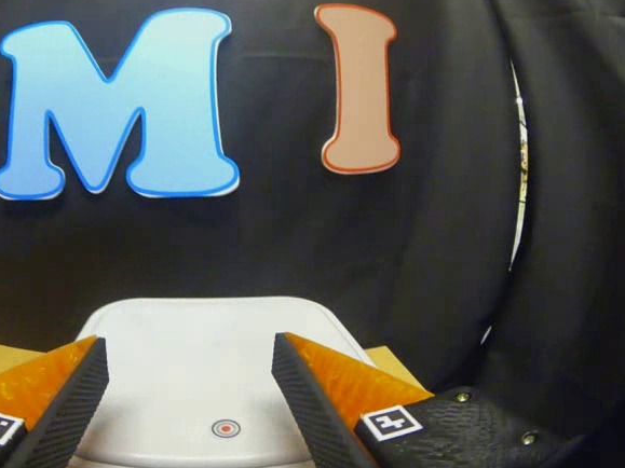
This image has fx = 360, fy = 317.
[INFO] real distance the spot at column 289, row 283 to the spot at column 296, row 78: 14 inches
[INFO] camera-nearest of the spot at column 382, row 306 and the spot at column 296, row 78: the spot at column 296, row 78
[INFO] closer: the spot at column 69, row 322 or the spot at column 463, row 88: the spot at column 69, row 322
[INFO] the spot at column 2, row 10 observed depth: 10 inches
